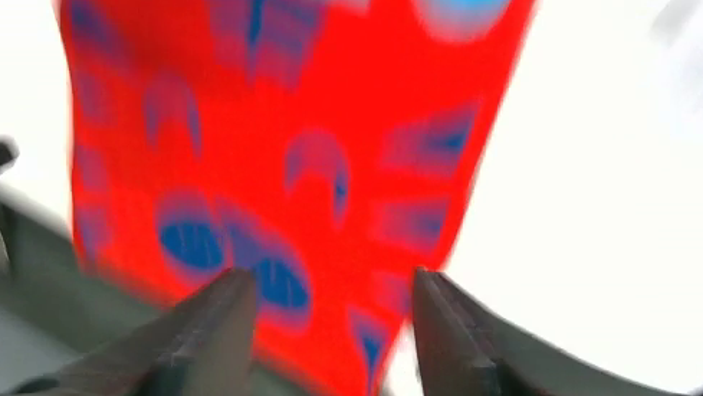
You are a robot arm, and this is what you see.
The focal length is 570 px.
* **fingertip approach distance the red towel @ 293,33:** 160mm
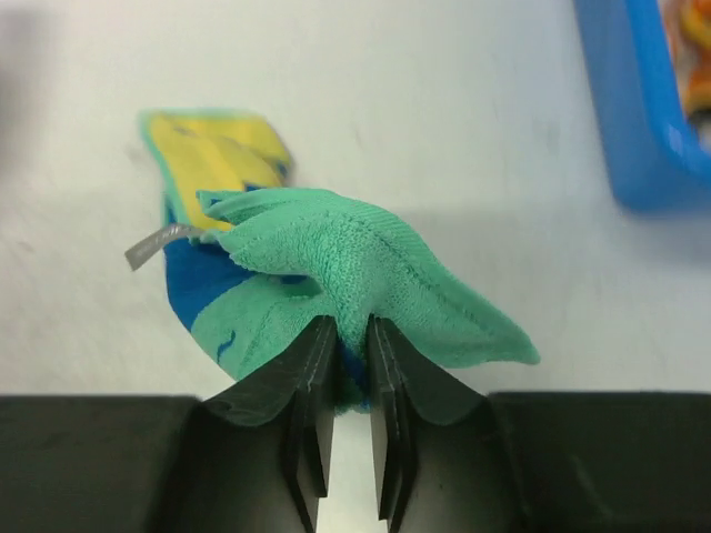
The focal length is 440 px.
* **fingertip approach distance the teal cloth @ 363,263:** 6mm
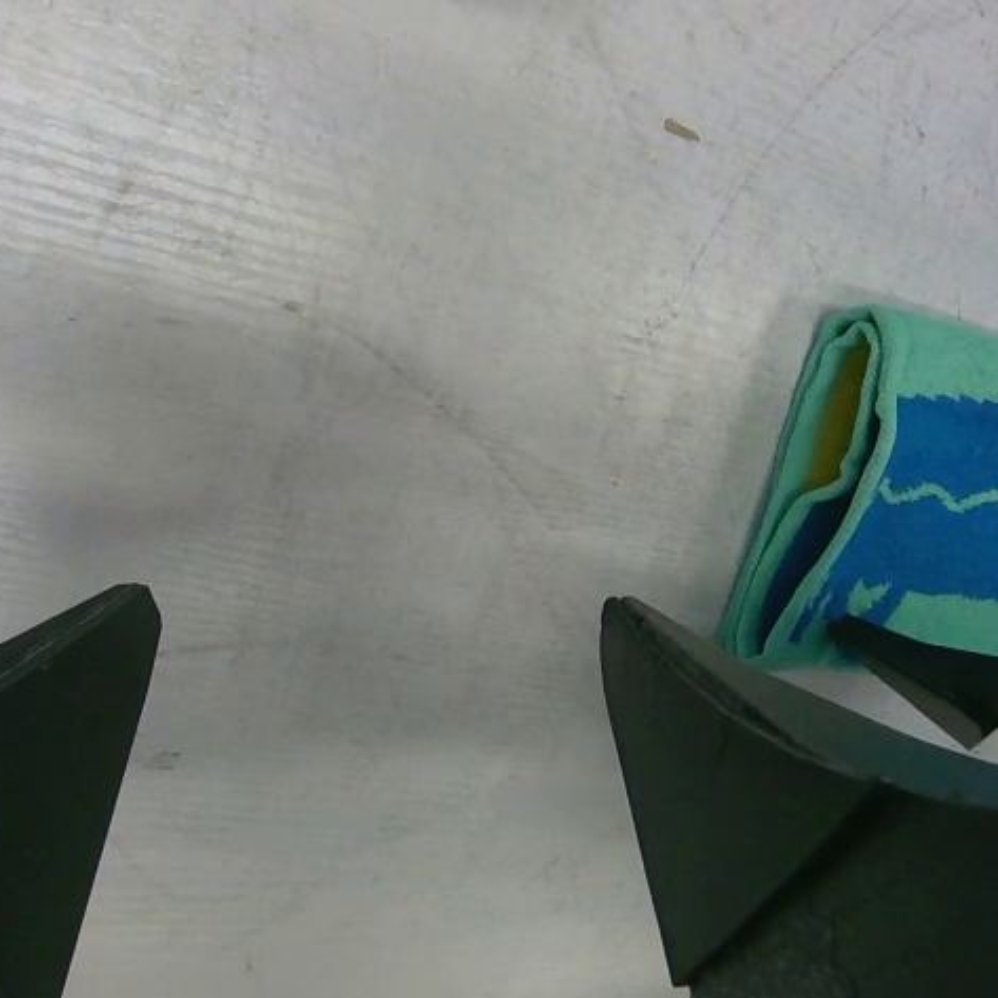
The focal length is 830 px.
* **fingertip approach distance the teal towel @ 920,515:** 97mm
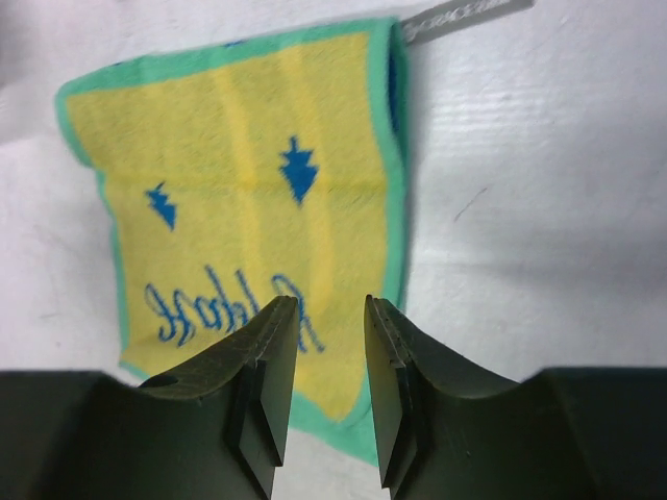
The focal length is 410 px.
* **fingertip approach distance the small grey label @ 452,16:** 115mm
